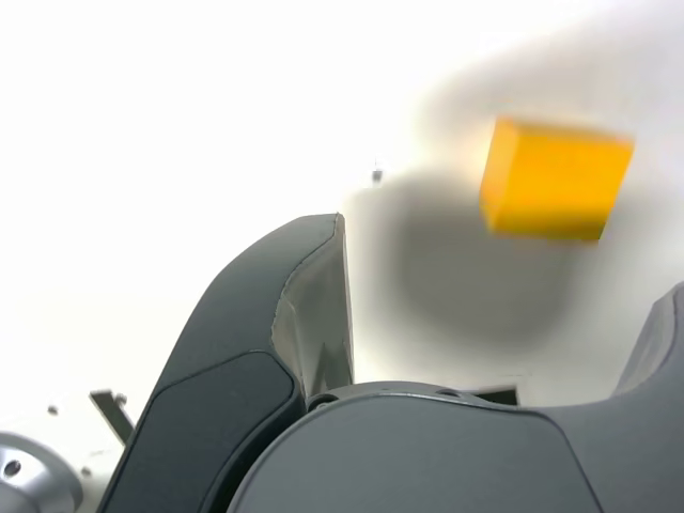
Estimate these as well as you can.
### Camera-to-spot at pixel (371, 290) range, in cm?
22.9

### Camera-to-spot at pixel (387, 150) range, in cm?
19.5

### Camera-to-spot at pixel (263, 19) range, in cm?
17.8

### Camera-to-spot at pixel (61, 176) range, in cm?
22.7

